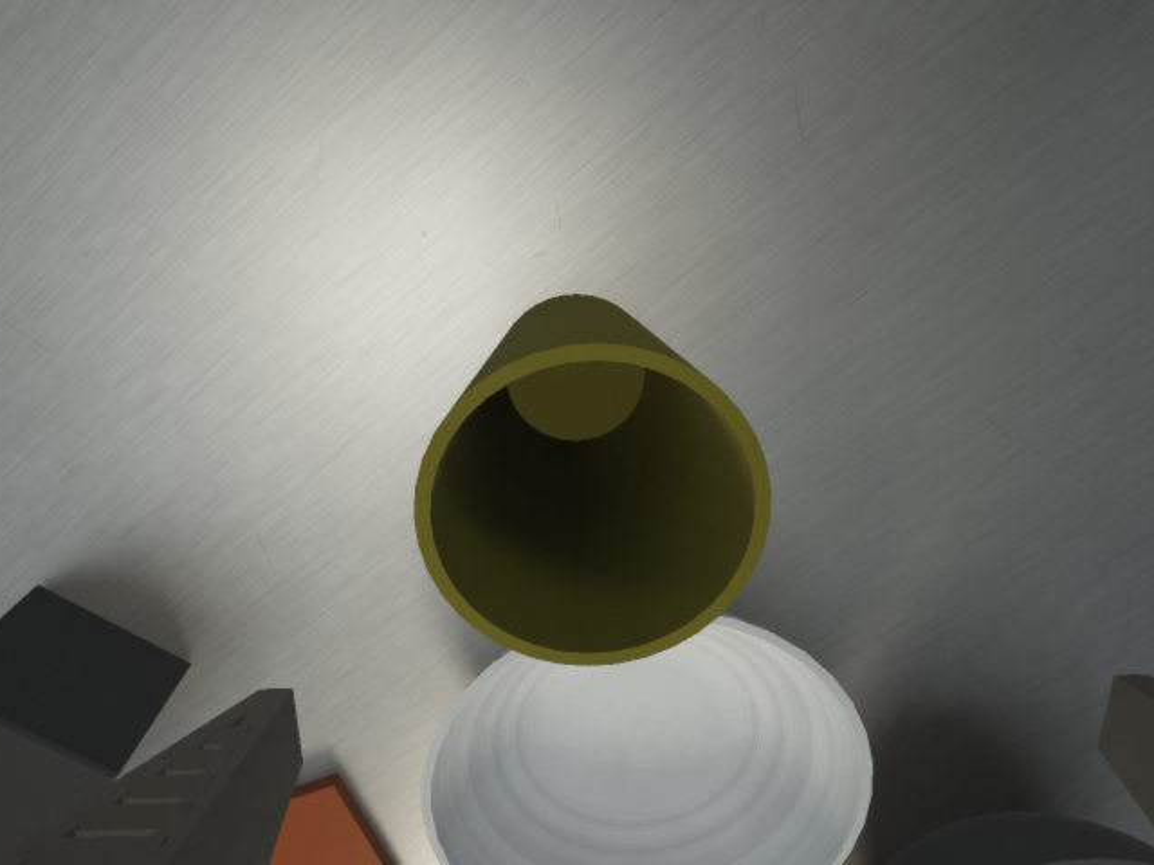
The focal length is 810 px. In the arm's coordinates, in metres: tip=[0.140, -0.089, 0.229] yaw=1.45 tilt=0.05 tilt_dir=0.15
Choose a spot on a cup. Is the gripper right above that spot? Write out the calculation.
Cup: at (590, 491)
Going straight down, the gripper lands at: (615, 393)
Offset right in the image: about -0.009 m
Offset up in the image: about -0.017 m
Image right, in the arm's axes = (cos(yaw), sin(yaw)) = (cos(1.45), sin(1.45)) = (0.121, 0.993)
Image up, in the arm's axes = (-sin(yaw), cos(yaw)) = (-0.993, 0.121)
Move = offset right * image right + offset up * image up = -0.009 * (0.121, 0.993) + (-0.017) * (-0.993, 0.121) = (0.016, -0.011) m
Goal = tip + move = (0.140, -0.089) + (0.016, -0.011) = (0.156, -0.100) m
Length of the move = sqrt(0.016^2 + (-0.011)^2) = 0.019 m
Lined up (within 0.02 m)? 0.019 < 0.02, so yes
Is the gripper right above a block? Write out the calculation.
Block: at (17, 732)
Going straight down, the gripper lands at: (615, 393)
Offset right in the image: about -0.162 m
Offset up in the image: about -0.076 m
Image right, in the arm's axes = (cos(yaw), sin(yaw)) = (cos(1.45), sin(1.45)) = (0.121, 0.993)
Image up, in the arm's axes = (-sin(yaw), cos(yaw)) = (-0.993, 0.121)
Move = offset right * image right + offset up * image up = -0.162 * (0.121, 0.993) + (-0.076) * (-0.993, 0.121) = (0.056, -0.170) m
Goal = tip + move = (0.140, -0.089) + (0.056, -0.170) = (0.196, -0.259) m
Length of the move = sqrt(0.056^2 + (-0.170)^2) = 0.179 m
Lined up (within 0.02 m)? 0.179 >= 0.02, so no
